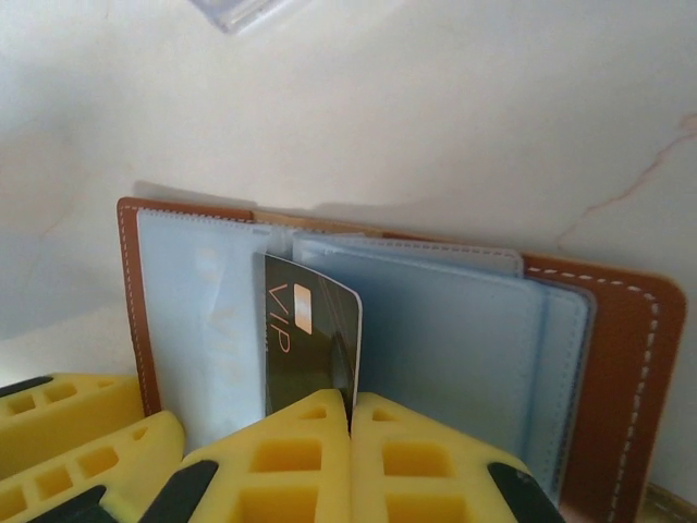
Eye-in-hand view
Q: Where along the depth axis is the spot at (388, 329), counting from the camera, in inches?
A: Approximately 3.8 in.
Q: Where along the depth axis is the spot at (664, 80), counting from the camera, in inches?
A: Approximately 2.8 in.
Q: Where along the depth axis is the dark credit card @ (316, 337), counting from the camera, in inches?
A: Approximately 4.0 in.
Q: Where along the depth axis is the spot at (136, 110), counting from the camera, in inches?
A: Approximately 5.7 in.
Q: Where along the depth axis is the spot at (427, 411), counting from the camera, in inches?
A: Approximately 3.8 in.
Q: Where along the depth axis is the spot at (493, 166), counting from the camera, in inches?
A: Approximately 3.5 in.
